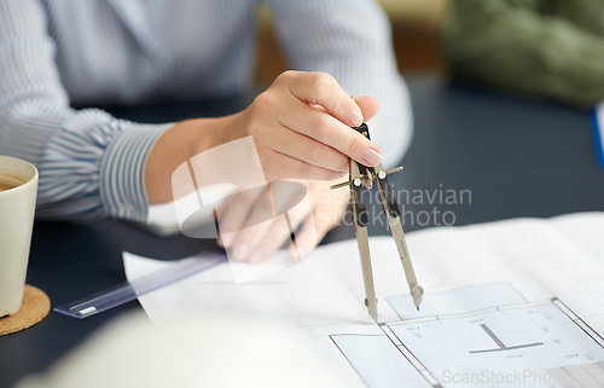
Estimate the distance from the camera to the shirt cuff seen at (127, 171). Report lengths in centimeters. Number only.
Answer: 74.2
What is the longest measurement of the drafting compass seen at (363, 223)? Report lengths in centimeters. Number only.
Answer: 14.1
